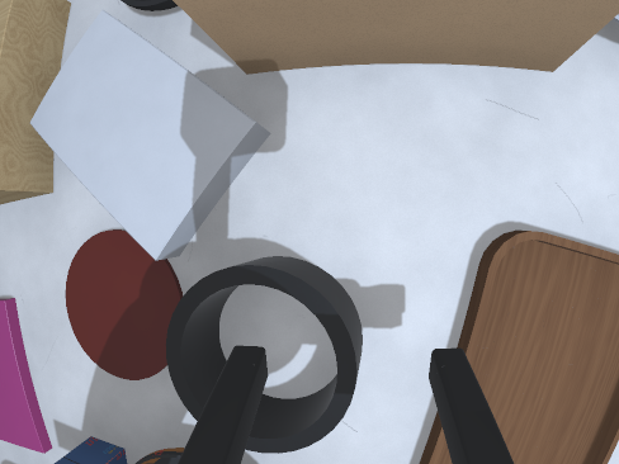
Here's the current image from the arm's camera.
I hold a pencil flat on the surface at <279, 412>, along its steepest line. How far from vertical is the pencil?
around 0 deg

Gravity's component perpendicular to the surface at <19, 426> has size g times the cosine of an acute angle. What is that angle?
around 0 deg

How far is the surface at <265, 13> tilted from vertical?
around 0 deg

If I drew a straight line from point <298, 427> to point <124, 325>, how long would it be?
around 13.4 centimeters

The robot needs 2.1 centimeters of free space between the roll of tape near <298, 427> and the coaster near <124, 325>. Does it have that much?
no

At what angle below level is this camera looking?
around 79 deg

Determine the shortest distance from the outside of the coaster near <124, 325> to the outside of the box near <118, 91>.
around 0.6 centimeters

